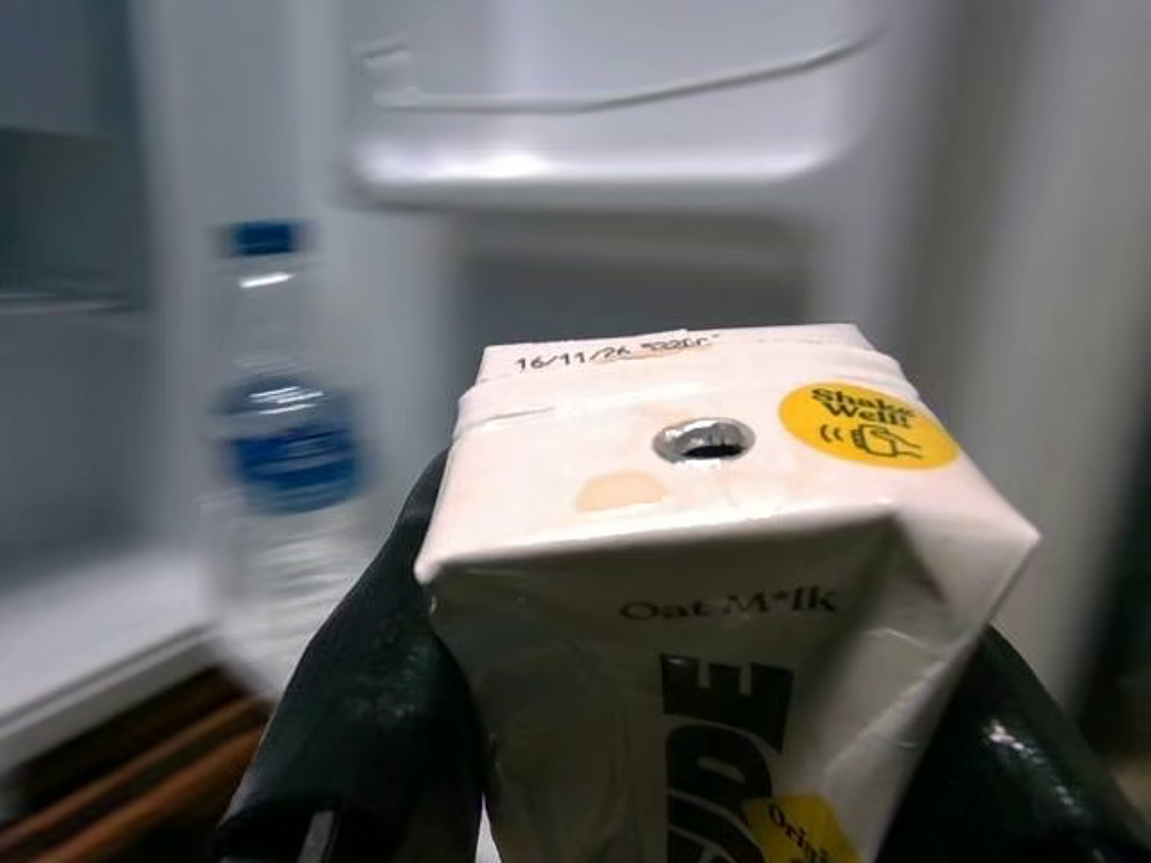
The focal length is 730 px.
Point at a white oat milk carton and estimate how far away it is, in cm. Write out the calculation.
Location: (716, 565)
Opposite edges: (430, 594), (1004, 594)
Span in the image = 1004 - 430 = 574 px
Actual span: about 4.4 cm
Depth = focal length * actual span / span in the image = 730 * 4.4 / 574 = 5.6 cm
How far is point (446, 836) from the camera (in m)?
0.06
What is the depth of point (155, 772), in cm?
38.6
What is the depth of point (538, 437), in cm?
6.8
